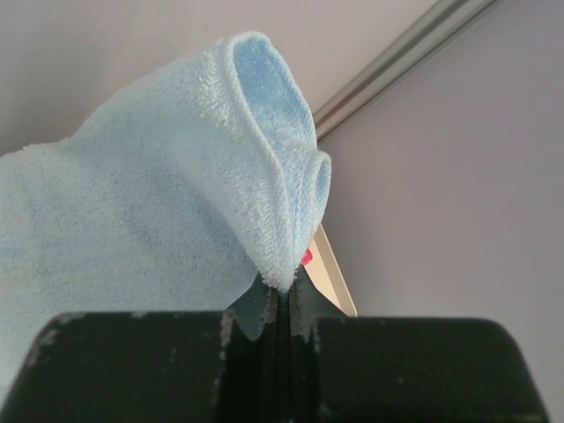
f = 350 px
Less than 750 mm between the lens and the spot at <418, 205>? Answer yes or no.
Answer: Yes.
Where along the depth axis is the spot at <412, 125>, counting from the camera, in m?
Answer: 0.416 m.
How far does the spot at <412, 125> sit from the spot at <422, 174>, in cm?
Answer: 5.8 cm.
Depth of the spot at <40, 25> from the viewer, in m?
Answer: 0.211 m.
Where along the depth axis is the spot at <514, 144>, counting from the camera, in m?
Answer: 0.345 m.
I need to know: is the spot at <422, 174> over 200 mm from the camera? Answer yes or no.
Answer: Yes.
